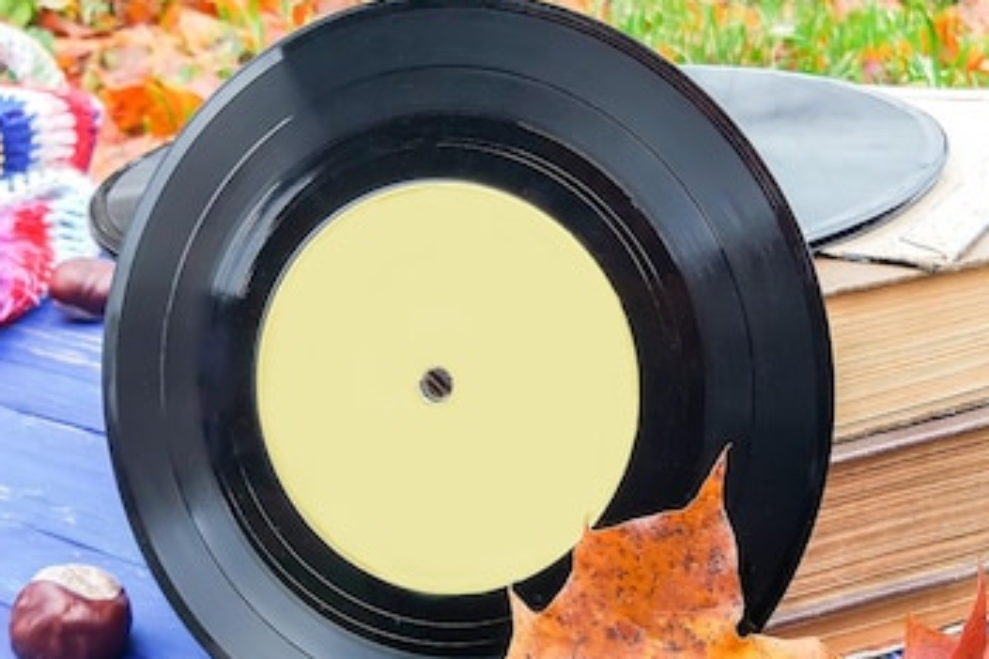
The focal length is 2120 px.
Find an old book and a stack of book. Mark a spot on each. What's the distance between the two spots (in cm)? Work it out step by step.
Old book: at (934, 522), depth ≈ 53.1 cm
Stack of book: at (942, 373), depth ≈ 52.1 cm
Difference in the image plane ≈ 3.8 cm
Depth difference = 53.1 − 52.1 = 1.0 cm
Distance = √(difference in the image plane² + depth difference²) = √(3.8² + 1.0²) = 3.9 cm
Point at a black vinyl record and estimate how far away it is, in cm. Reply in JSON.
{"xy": [449, 353], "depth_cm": 48.3}
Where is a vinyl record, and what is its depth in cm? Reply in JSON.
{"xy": [776, 116], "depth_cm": 59.3}
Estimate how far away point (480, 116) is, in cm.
47.8
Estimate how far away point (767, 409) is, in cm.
47.3
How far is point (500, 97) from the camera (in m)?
0.478
